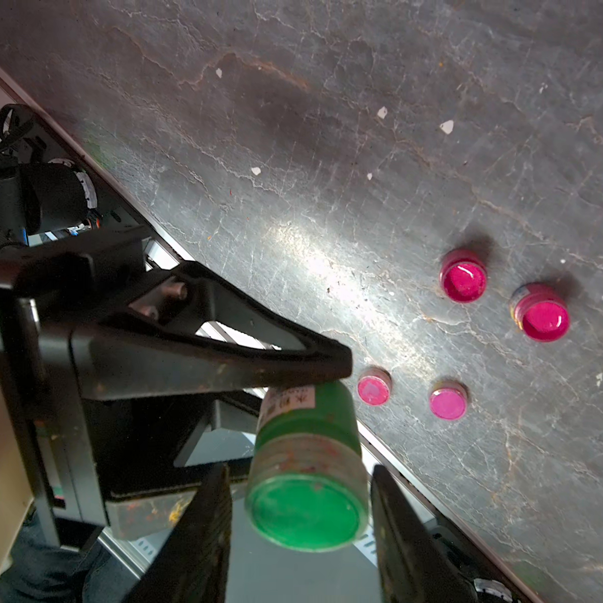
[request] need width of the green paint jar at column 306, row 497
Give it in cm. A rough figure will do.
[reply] 3 cm.
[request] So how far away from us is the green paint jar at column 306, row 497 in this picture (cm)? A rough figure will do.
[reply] 9 cm.
